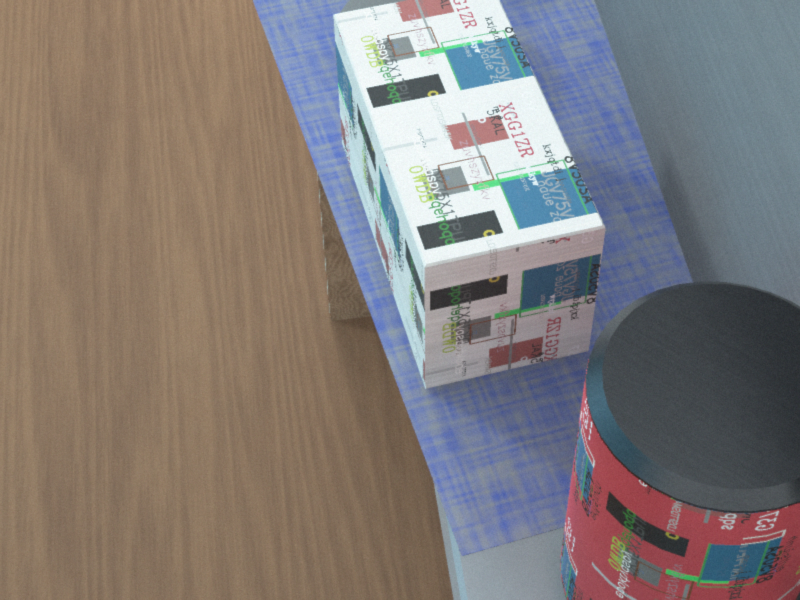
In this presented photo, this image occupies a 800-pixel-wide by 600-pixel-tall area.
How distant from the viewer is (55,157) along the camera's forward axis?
63.24 inches

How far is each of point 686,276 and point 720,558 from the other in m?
0.181

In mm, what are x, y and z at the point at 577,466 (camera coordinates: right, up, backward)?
(50, -47, -429)

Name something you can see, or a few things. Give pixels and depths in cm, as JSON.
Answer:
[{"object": "box", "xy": [466, 187], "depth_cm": 50.0}]

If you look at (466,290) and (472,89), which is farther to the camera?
(472,89)

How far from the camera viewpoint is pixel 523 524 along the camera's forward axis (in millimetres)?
500

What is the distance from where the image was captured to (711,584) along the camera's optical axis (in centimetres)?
41.2

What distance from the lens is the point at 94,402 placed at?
141.3 cm

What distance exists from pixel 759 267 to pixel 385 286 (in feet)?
0.473

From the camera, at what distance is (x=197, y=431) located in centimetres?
139.1

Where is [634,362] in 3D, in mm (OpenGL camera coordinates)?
(63, -17, -405)

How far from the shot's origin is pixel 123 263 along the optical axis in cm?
151.5

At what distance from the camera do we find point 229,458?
137.3 centimetres

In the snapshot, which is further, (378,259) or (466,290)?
(378,259)

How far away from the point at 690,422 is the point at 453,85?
0.182m

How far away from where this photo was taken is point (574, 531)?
447 mm

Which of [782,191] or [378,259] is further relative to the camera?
[378,259]

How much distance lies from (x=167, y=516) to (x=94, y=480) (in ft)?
0.258
